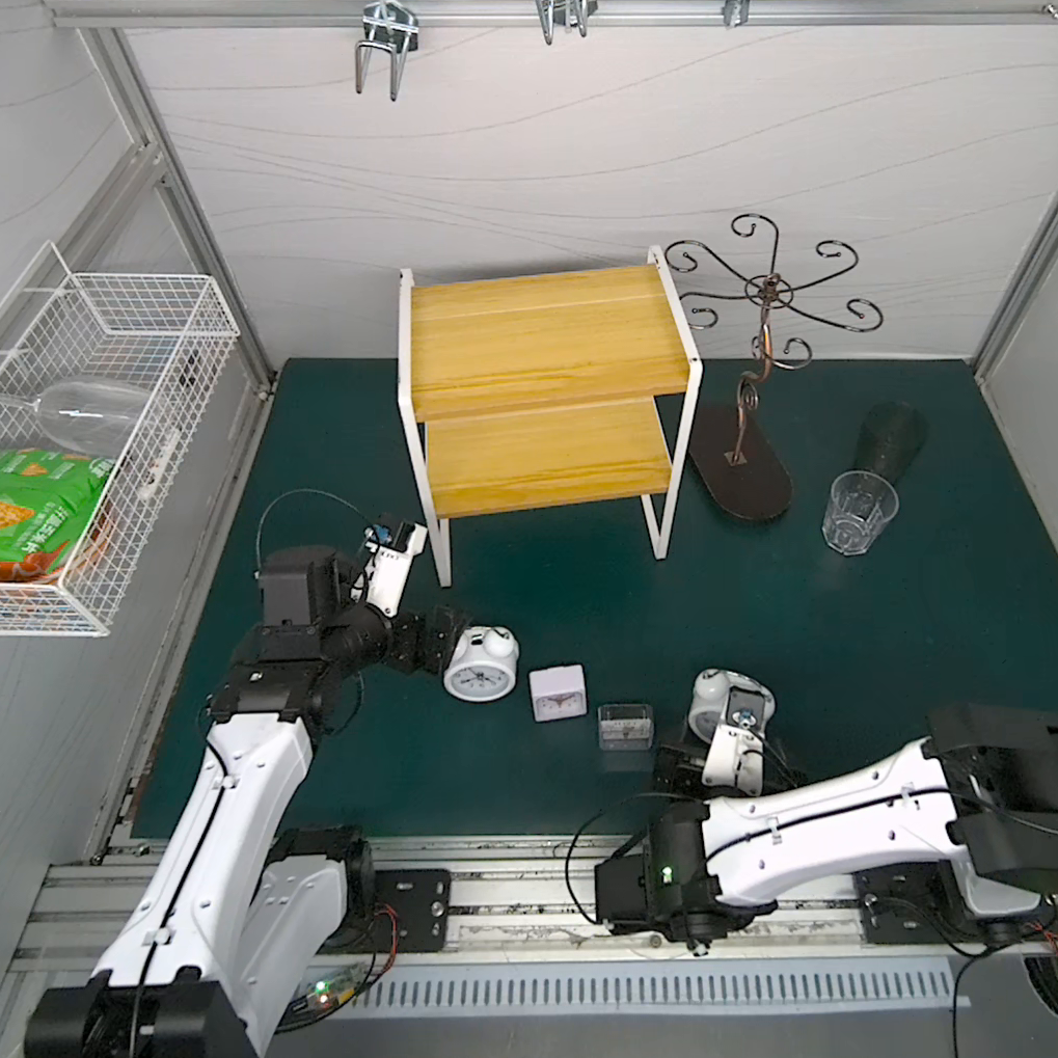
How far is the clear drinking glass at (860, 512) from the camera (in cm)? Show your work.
Physical size ≈ 11.3 cm
Edges: (852, 554), (869, 470)
Apparent size = √((869 − 852)² + (554 − 470)²) = 86 px
Focal length ≈ 760 px
Distance = focal length × physical size / apparent size = 760 × 11.3 / 86 = 99.9 cm
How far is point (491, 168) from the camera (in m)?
1.00
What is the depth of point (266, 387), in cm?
123.9
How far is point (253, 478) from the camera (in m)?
1.10
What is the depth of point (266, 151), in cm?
97.5
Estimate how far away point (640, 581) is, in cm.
104.0
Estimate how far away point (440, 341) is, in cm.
79.5
